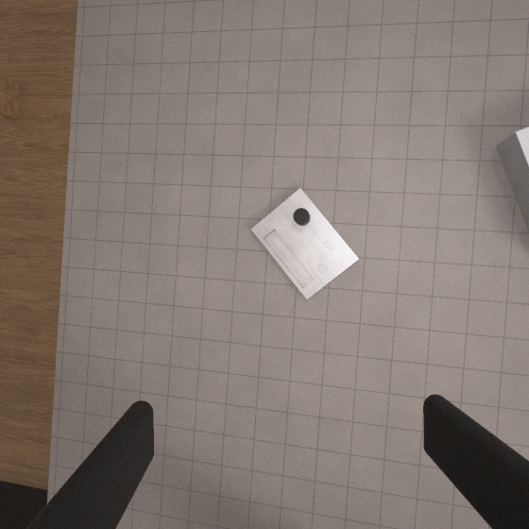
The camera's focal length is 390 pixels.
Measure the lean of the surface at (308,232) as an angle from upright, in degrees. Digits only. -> 90
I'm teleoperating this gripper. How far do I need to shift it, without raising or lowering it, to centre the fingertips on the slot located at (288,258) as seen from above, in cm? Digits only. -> 7.2
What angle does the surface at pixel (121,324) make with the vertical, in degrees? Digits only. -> 90
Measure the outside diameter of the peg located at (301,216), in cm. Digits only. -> 1.7
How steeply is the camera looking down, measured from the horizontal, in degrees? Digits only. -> 80
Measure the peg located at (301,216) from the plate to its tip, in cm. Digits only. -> 1.8
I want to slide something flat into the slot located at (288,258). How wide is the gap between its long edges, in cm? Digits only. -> 1.6
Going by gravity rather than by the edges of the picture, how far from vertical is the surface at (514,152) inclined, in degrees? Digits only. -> 0
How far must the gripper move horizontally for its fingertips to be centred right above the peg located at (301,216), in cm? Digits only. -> 10.9
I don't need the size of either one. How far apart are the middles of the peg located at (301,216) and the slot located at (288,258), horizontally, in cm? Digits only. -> 4.7
